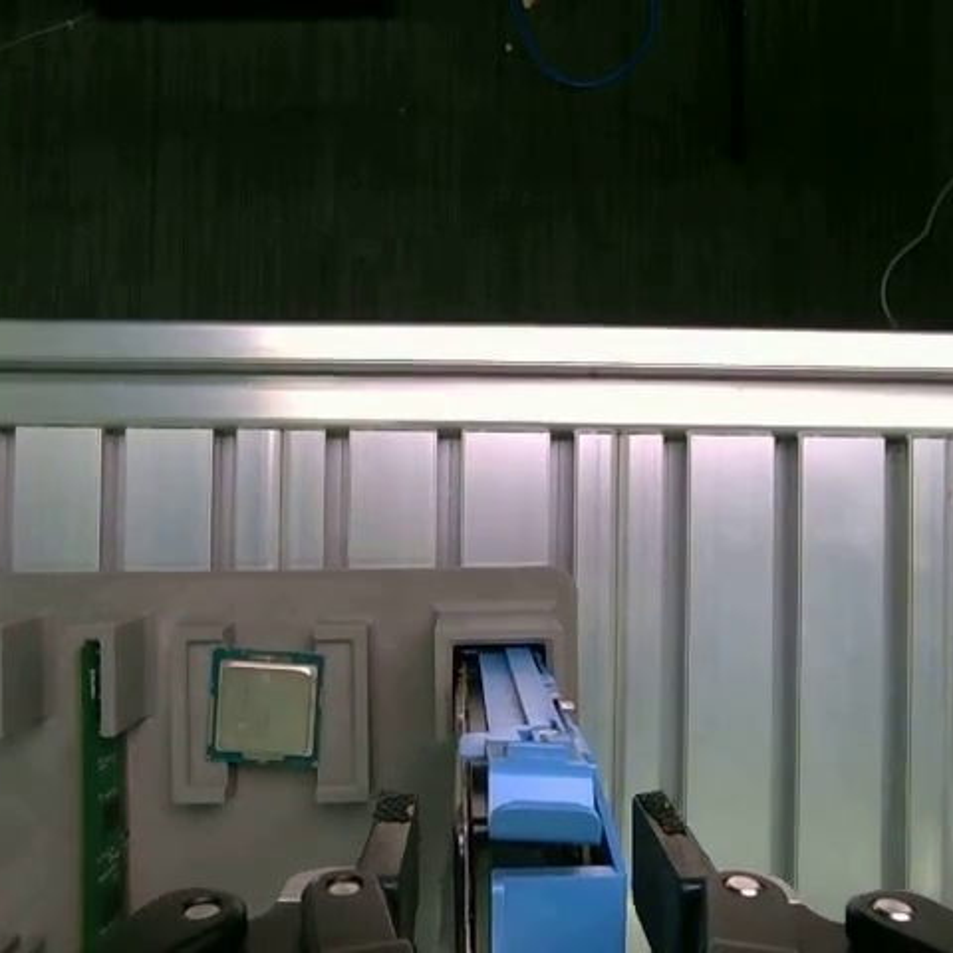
In the real world, how wide is the processor seen at x=263, y=707? In m, please.
=> 0.037 meters
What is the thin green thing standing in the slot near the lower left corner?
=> A green circuit board
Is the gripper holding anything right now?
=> No, its fingers are open on either side of the blue part without visibly gripping it.
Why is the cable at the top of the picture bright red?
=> The cable at the top isn't red; it is blue.
